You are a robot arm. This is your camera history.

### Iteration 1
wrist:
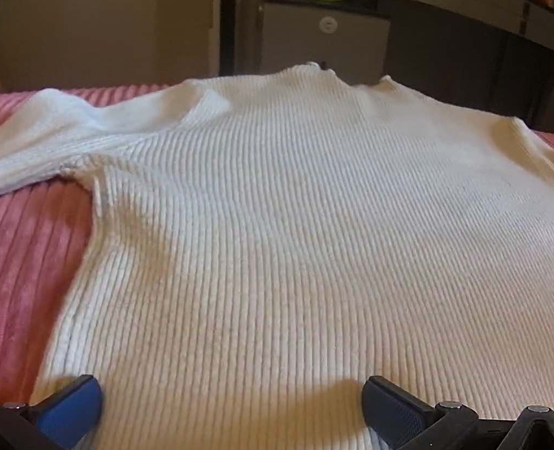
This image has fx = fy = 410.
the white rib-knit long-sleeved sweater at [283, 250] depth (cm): 20.8
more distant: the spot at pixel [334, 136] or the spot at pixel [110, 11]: spot at pixel [110, 11]
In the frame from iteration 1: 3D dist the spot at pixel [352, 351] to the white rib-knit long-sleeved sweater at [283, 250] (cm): 6.7

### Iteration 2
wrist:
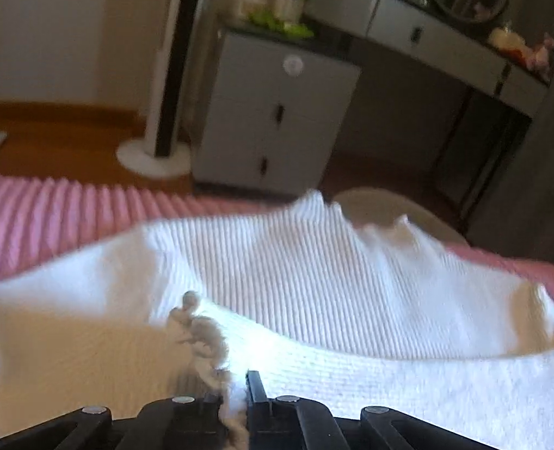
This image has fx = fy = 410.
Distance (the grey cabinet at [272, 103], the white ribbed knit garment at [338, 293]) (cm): 94.1
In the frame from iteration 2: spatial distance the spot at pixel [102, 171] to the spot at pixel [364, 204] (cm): 92.3
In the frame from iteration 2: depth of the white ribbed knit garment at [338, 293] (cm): 25.0
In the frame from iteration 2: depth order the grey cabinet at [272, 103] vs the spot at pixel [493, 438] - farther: grey cabinet at [272, 103]
